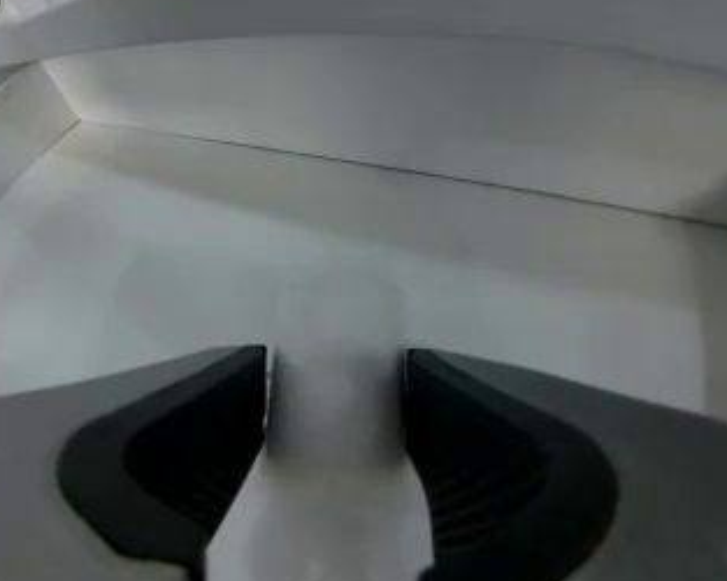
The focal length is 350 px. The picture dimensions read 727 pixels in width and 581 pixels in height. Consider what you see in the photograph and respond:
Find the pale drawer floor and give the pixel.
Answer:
(528,266)

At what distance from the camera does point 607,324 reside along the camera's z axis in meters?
0.12

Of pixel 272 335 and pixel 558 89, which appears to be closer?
pixel 558 89

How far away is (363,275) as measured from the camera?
14.8 cm

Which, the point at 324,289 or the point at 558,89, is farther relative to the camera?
the point at 324,289

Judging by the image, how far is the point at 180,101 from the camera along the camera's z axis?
0.19 meters

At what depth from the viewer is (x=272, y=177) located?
7.23 inches

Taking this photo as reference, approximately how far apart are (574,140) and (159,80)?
0.24 metres

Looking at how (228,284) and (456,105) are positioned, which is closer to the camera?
(456,105)

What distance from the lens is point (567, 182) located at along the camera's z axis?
14.0 cm

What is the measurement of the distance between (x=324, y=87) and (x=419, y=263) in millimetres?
91

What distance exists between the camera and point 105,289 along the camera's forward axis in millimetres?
165

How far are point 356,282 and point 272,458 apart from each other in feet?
0.24

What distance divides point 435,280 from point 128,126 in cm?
28.0

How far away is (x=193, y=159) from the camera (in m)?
0.20

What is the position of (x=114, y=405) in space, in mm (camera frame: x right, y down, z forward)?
(-47, 25, 62)

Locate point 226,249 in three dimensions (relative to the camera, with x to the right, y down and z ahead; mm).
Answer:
(-67, -18, 166)

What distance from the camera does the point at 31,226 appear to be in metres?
0.20
